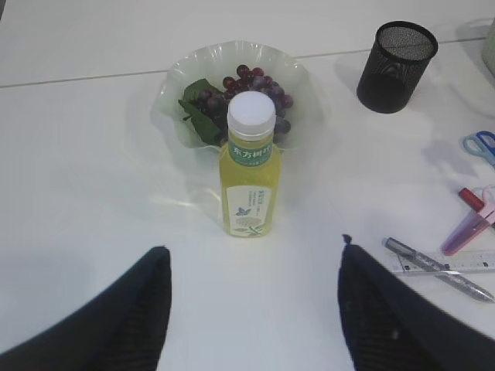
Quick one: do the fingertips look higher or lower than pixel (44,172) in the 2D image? lower
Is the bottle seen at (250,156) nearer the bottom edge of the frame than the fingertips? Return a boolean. false
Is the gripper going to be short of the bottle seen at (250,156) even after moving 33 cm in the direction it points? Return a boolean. false
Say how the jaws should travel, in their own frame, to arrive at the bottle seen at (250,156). 0.2 cm left, 3.4 cm down, 21.7 cm forward
